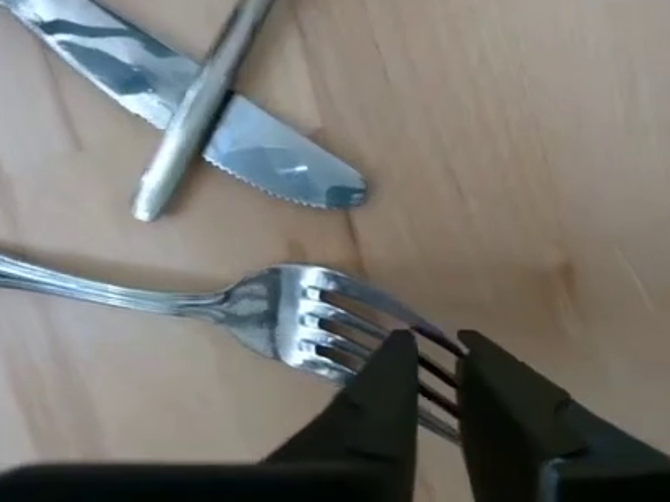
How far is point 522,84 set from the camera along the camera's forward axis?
0.360 ft

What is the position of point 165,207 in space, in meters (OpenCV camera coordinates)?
(-0.043, -0.011, 0.142)

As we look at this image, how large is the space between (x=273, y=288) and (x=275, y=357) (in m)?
0.017

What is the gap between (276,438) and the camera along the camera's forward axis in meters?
0.142

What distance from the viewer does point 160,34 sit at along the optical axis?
0.134 metres

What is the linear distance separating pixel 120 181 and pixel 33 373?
68 mm

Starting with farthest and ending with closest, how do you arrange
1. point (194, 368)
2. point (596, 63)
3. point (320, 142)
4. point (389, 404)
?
point (194, 368)
point (320, 142)
point (596, 63)
point (389, 404)

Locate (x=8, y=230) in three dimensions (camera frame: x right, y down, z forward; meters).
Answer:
(-0.092, -0.006, 0.159)

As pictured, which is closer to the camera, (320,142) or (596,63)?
(596,63)

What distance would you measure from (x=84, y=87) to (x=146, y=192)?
0.032 m

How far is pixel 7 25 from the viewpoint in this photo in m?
0.148

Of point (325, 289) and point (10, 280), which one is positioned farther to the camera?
point (10, 280)

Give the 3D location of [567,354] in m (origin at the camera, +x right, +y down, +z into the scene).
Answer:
(0.054, 0.024, 0.116)

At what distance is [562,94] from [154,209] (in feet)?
0.337

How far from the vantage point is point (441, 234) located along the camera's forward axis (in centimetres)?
12.0

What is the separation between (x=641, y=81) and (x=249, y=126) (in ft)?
0.287

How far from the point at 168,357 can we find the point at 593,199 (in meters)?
0.117

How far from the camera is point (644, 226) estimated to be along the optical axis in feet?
0.349

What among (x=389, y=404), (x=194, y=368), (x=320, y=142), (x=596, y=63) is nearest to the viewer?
(x=389, y=404)

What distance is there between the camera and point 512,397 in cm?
7.1

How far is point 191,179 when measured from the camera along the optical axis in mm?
138

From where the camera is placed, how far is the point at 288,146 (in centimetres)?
12.7

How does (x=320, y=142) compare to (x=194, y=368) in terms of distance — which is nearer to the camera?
(x=320, y=142)
